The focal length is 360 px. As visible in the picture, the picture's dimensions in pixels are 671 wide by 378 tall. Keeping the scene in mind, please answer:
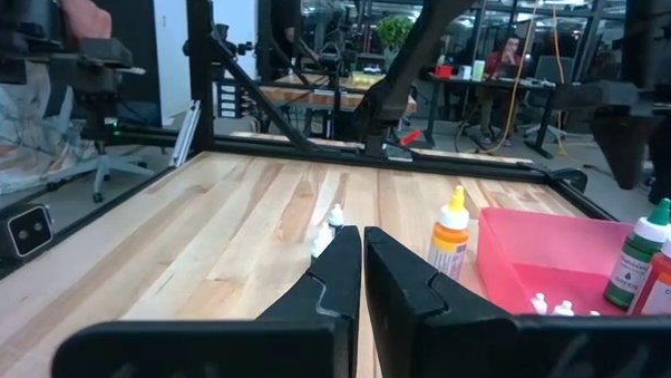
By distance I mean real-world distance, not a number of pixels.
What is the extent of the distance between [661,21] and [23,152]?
3.440 metres

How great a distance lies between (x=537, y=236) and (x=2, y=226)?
576 mm

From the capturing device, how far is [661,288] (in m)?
0.325

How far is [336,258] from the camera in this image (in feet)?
0.272

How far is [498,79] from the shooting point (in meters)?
3.727

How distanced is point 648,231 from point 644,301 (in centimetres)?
6.8

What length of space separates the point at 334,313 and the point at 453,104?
176.94 inches

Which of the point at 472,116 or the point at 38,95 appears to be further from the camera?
the point at 472,116

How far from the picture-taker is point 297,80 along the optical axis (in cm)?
207.4

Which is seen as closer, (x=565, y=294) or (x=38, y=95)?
(x=565, y=294)

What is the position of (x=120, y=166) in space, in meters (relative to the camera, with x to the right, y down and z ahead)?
(-1.633, -0.170, 2.736)

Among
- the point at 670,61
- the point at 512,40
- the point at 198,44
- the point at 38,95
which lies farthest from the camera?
the point at 512,40

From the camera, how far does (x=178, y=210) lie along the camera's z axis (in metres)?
0.516

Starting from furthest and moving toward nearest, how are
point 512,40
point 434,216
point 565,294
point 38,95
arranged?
point 512,40 > point 38,95 > point 434,216 > point 565,294

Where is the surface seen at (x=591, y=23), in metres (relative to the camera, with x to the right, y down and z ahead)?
(2.673, -1.723, 3.744)

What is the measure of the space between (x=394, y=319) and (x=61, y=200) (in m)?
3.023

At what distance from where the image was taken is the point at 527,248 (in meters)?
0.444

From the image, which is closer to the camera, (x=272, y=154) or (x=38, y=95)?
(x=272, y=154)

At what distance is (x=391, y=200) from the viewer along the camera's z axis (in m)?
0.606

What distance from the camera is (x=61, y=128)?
284.7 centimetres

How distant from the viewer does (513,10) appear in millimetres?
3664

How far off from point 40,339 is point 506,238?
1.556ft

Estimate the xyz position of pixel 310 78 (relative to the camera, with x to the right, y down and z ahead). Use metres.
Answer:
(-0.144, -0.634, 2.076)
